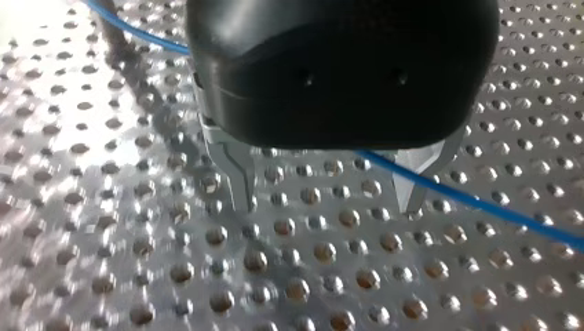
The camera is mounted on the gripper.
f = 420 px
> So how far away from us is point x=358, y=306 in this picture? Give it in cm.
It's 15.8 centimeters away.
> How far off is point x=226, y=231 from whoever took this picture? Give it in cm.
17.4 centimeters or so.
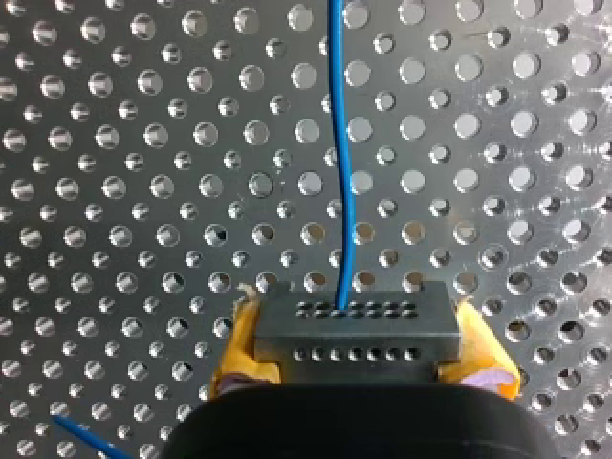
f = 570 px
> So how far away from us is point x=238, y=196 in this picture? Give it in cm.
It's 23.2 centimeters away.
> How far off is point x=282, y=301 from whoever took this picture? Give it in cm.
13.2 centimeters or so.
